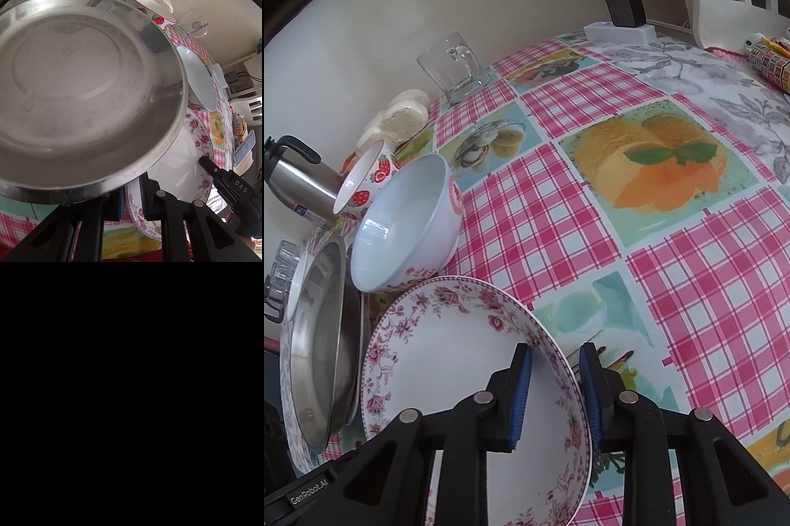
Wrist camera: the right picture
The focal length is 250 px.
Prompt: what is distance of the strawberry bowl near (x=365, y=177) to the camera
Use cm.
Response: Approx. 22.6 cm

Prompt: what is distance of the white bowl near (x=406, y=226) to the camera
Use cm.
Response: Approx. 19.8 cm

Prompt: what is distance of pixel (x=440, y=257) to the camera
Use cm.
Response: Approx. 15.4 cm

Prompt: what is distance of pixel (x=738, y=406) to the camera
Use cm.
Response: Approx. 7.3 cm

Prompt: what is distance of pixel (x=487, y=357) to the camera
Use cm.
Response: Approx. 13.8 cm

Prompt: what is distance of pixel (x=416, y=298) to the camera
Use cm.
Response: Approx. 15.4 cm

